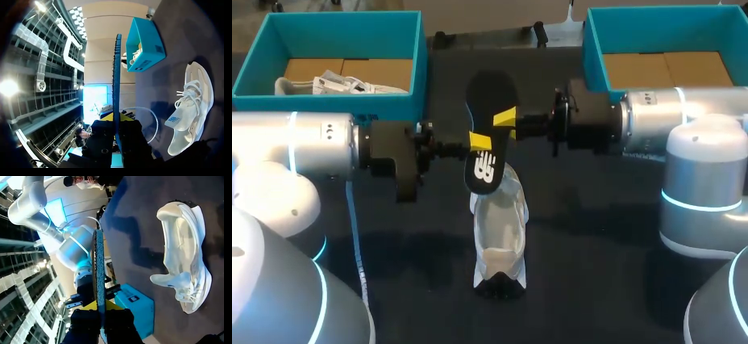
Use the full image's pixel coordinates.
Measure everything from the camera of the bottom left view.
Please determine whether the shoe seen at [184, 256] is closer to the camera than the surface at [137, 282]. yes
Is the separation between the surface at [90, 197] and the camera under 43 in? no
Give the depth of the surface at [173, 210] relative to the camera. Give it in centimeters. The camera is 12.3 cm from the surface at [173, 210].
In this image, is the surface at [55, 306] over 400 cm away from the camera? yes
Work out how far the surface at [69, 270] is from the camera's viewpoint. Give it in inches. Depth: 90.7 in.
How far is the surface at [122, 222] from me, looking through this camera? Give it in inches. It's roughly 21.5 in from the lens.
